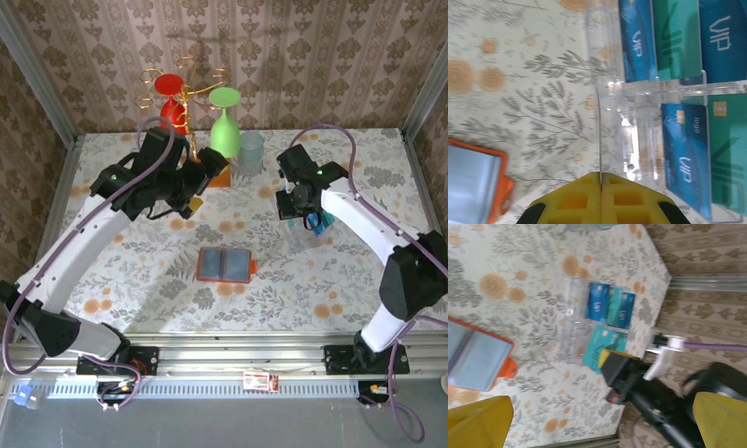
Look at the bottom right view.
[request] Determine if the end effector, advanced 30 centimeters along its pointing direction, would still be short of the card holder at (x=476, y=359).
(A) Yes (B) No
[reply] B
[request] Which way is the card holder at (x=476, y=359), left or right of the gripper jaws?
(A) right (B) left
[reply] B
